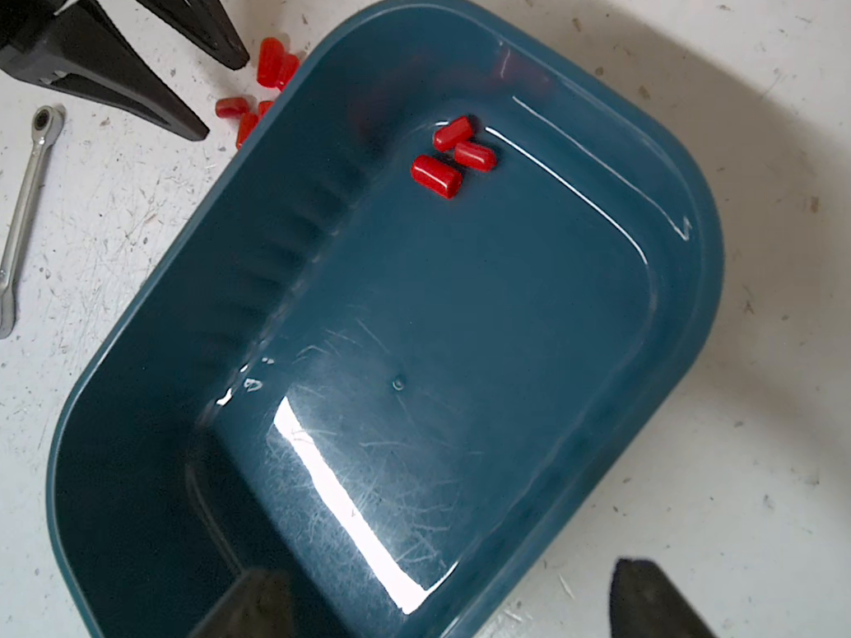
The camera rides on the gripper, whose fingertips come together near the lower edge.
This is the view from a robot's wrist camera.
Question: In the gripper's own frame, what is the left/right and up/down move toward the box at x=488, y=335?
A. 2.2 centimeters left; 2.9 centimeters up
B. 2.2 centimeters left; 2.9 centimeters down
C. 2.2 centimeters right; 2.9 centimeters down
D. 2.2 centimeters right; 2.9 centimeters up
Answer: C.

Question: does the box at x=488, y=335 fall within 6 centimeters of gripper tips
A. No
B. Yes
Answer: A.

